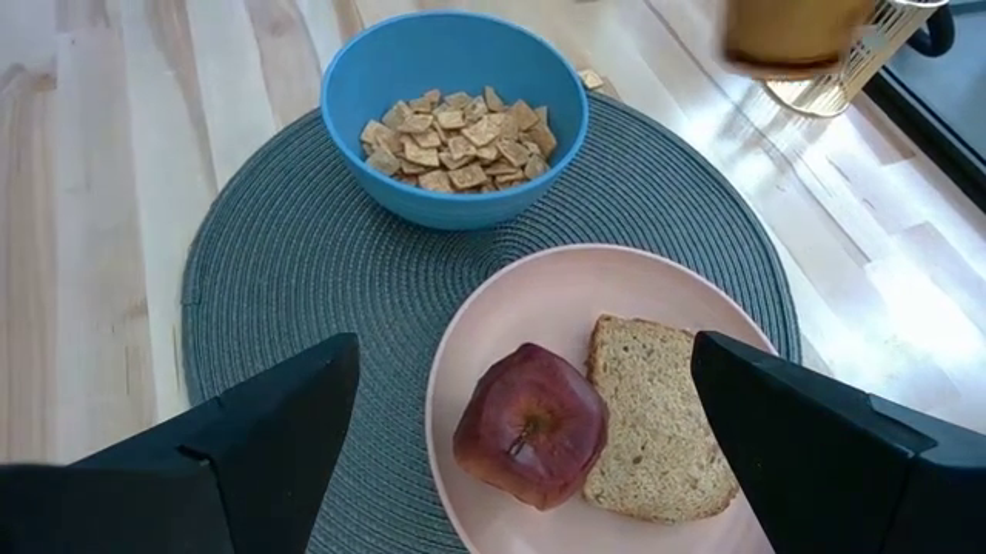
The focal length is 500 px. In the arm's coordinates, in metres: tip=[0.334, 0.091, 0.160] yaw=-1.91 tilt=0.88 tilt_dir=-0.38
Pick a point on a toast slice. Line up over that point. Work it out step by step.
Toast slice: at (663, 479)
Spot straight below the gripper: (509, 444)
Offset right in the image ~ 0.080 m
Offset up in the image ~ -0.004 m
Image right, in the arm's axes = (cos(yaw), sin(yaw)) = (cos(-1.91), sin(-1.91)) = (-0.333, -0.943)
Image up, in the arm's axes = (-sin(yaw), cos(yaw)) = (0.943, -0.333)
Move = offset right * image right + offset up * image up = 0.080 * (-0.333, -0.943) + (-0.004) * (0.943, -0.333) = (-0.030, -0.074) m
Target = tip + move = (0.334, 0.091) + (-0.030, -0.074) = (0.304, 0.017) m
Length of the move = sqrt((-0.030)**2 + (-0.074)**2) = 0.080 m
Lined up to begin with (within 0.02 m)? 0.080 >= 0.02, so no
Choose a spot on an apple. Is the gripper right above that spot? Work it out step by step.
Apple: at (529, 439)
Spot straight below the gripper: (509, 444)
Offset right in the image ~ 0.008 m
Offset up in the image ~ 0.002 m
Image right, in the arm's axes = (cos(yaw), sin(yaw)) = (cos(-1.91), sin(-1.91)) = (-0.333, -0.943)
Image up, in the arm's axes = (-sin(yaw), cos(yaw)) = (0.943, -0.333)
Move = offset right * image right + offset up * image up = 0.008 * (-0.333, -0.943) + 0.002 * (0.943, -0.333) = (-0.001, -0.008) m
Target = tip + move = (0.334, 0.091) + (-0.001, -0.008) = (0.333, 0.083) m
Length of the move = sqrt((-0.001)**2 + (-0.008)**2) = 0.008 m
Lined up (within 0.02 m)? 0.008 < 0.02, so yes
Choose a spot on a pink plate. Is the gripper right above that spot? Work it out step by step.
Pink plate: at (539, 302)
Spot straight below the gripper: (509, 444)
Offset right in the image ~ 0.024 m
Offset up in the image ~ 0.093 m
Image right, in the arm's axes = (cos(yaw), sin(yaw)) = (cos(-1.91), sin(-1.91)) = (-0.333, -0.943)
Image up, in the arm's axes = (-sin(yaw), cos(yaw)) = (0.943, -0.333)
Move = offset right * image right + offset up * image up = 0.024 * (-0.333, -0.943) + 0.093 * (0.943, -0.333) = (0.080, -0.054) m
Target = tip + move = (0.334, 0.091) + (0.080, -0.054) = (0.414, 0.037) m
Length of the move = sqrt(0.080**2 + (-0.054)**2) = 0.097 m
Lined up (within 0.02 m)? 0.097 >= 0.02, so no
